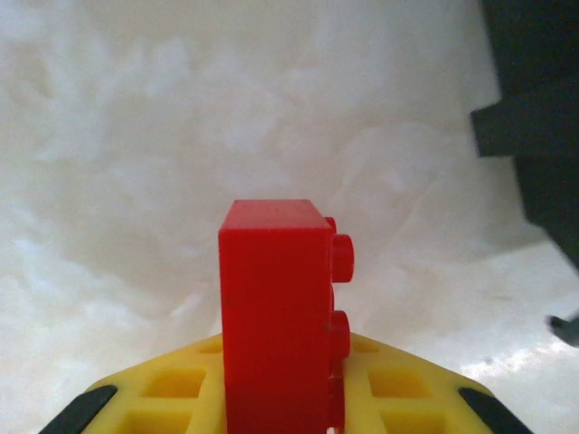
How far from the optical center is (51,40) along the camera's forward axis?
0.413 feet

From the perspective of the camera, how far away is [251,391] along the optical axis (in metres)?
0.067

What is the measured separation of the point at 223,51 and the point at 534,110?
0.300 ft

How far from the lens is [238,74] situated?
4.67 inches

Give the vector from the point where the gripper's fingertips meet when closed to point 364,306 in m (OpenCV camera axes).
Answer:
(0.027, -0.004, 0.031)

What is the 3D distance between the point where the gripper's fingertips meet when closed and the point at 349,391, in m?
0.033

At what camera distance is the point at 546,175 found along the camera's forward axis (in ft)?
0.312

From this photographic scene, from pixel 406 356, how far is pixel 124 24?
134 millimetres

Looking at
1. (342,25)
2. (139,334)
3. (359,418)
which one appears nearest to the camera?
(359,418)

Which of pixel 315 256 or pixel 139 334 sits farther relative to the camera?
pixel 139 334

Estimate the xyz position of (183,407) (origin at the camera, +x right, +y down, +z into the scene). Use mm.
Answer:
(-16, 31, 58)

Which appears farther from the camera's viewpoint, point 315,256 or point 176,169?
point 176,169

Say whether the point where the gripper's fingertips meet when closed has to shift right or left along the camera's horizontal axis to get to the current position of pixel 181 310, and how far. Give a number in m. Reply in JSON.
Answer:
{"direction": "left", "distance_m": 0.039}

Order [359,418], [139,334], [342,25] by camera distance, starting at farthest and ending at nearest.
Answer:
1. [139,334]
2. [342,25]
3. [359,418]

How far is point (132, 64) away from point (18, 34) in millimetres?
45

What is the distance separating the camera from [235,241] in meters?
0.060

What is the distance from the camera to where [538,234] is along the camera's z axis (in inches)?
4.44

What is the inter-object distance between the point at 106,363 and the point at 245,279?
0.114m

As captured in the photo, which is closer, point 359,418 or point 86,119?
point 359,418

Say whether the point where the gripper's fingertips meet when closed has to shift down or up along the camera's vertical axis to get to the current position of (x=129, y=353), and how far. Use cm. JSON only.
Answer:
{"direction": "down", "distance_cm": 1.9}

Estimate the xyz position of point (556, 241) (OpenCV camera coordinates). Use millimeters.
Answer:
(75, 6, 96)

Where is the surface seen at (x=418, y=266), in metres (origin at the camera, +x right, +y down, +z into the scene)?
(0.045, 0.016, 0.120)

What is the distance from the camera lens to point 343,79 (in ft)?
0.375

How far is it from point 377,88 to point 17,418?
19.8cm

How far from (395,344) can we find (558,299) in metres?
0.054

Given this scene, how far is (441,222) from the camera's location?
0.382 feet

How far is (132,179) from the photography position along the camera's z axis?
129mm
